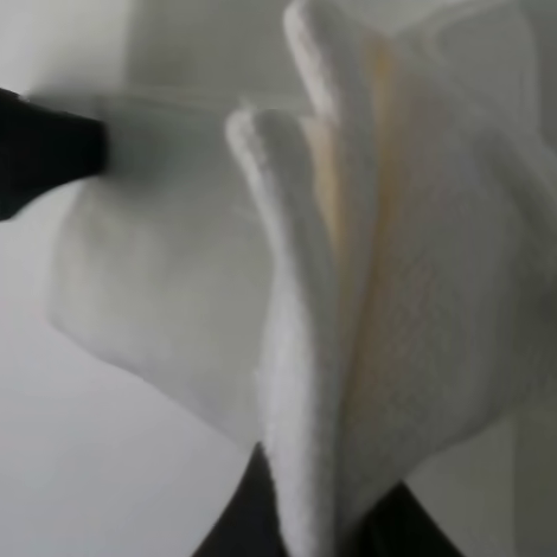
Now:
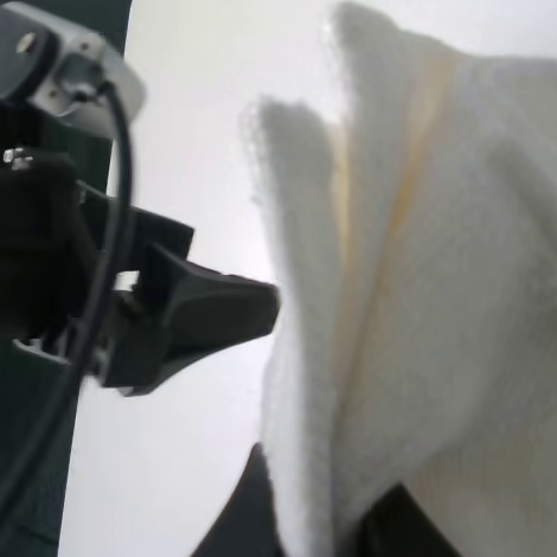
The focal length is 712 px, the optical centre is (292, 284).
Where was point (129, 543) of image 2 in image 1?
out of view
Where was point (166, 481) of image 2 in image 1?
out of view
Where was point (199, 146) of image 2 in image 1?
out of view
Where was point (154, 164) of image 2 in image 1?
out of view
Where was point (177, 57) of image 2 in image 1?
out of view
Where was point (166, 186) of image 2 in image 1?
out of view
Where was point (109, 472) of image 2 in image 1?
out of view
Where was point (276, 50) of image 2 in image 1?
out of view
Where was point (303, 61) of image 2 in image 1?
out of view
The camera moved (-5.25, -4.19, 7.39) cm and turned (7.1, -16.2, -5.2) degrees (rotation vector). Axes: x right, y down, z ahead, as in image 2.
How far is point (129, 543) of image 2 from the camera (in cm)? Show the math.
Match in image 1: out of view, so can't triangulate
Depth by eye ≈ 52.3 cm
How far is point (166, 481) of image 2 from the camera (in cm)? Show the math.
Match in image 1: out of view, so can't triangulate
Depth by eye ≈ 48.4 cm
